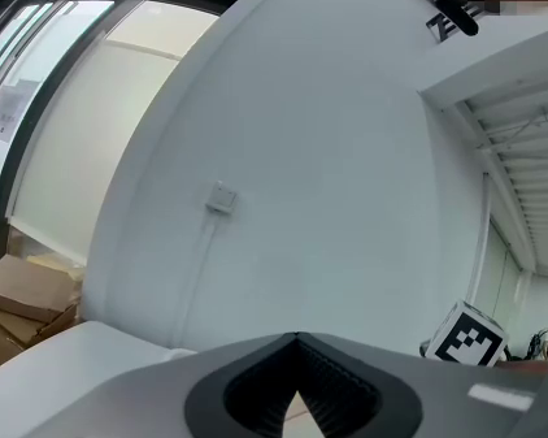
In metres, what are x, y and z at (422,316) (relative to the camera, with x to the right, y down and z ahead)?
(0.883, 0.576, 0.886)

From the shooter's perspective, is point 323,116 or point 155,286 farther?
point 323,116

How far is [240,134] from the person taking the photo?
691 mm

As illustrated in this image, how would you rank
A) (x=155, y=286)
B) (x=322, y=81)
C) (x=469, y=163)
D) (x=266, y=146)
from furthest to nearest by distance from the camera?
(x=469, y=163) → (x=322, y=81) → (x=266, y=146) → (x=155, y=286)

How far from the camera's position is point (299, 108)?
75.1cm

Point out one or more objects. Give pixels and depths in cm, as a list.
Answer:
- wall (274,129): 72.1 cm

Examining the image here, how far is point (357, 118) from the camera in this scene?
2.697 feet

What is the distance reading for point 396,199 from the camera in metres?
0.854

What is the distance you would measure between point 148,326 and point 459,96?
204.4 cm

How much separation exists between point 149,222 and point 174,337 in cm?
40.0

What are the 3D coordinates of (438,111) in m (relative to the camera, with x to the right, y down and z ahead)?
(1.124, -0.805, 1.028)

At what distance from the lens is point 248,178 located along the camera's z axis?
0.689 m

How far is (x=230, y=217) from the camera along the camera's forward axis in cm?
66.8

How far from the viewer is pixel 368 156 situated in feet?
2.695

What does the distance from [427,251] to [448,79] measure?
1.104 m

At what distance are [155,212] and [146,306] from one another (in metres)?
0.315

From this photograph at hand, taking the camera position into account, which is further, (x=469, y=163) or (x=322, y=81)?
(x=469, y=163)

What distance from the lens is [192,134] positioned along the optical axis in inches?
25.56
